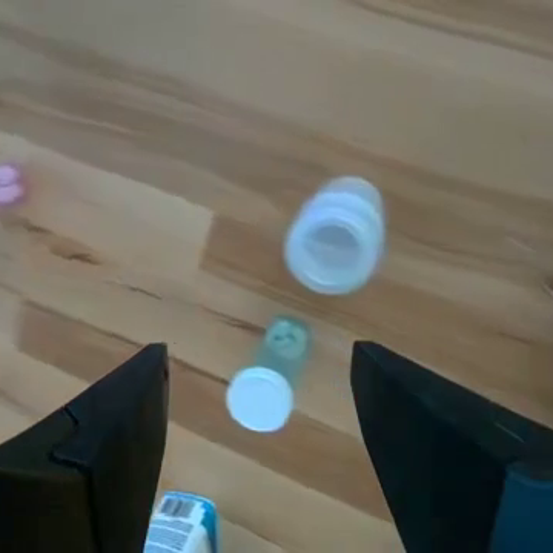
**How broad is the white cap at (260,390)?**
27 millimeters.

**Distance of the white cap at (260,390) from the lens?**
198 millimeters.

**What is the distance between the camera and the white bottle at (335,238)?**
171 millimeters.

